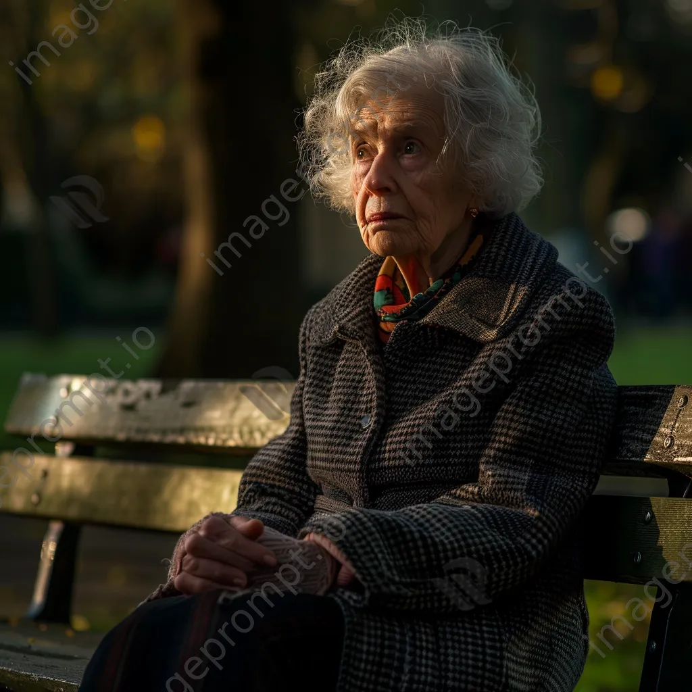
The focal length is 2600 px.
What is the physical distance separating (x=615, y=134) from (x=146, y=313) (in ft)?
73.2

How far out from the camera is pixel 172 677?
478 centimetres

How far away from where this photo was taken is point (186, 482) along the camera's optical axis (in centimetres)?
797

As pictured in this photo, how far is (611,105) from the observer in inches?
1837

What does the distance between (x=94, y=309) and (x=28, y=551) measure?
56.3 metres

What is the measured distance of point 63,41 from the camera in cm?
3297

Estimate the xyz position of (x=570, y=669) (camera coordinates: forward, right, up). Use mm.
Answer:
(5773, 500, -719)

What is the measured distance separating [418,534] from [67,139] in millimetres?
65148

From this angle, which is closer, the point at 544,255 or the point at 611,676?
the point at 544,255

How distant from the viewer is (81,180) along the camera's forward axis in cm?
6431

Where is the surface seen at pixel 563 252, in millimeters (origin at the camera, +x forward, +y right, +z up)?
(25406, 2126, 916)

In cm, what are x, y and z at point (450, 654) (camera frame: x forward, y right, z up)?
(506, 20, -60)

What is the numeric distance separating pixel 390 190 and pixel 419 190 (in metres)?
0.08

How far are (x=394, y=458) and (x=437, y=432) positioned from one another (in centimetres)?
18

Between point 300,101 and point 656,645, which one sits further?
point 300,101

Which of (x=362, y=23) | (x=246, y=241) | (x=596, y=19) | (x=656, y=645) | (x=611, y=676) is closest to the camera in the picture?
(x=656, y=645)

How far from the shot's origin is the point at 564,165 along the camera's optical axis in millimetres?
26141

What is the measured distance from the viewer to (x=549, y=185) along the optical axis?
77.2ft

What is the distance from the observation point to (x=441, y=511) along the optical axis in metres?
5.28

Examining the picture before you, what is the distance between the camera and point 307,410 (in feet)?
21.3

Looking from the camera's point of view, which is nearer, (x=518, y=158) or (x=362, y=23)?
(x=518, y=158)

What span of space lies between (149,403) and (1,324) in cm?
6306

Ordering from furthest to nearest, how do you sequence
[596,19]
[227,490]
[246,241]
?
[596,19] > [246,241] > [227,490]
